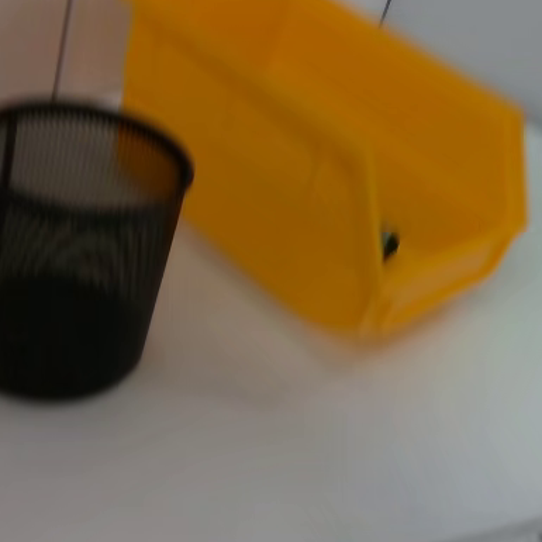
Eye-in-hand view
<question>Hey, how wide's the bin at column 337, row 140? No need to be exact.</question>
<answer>Approx. 17 centimeters.</answer>
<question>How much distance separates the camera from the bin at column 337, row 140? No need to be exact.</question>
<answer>Approx. 39 centimeters.</answer>
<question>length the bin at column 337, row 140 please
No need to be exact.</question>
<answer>Approx. 24 centimeters.</answer>
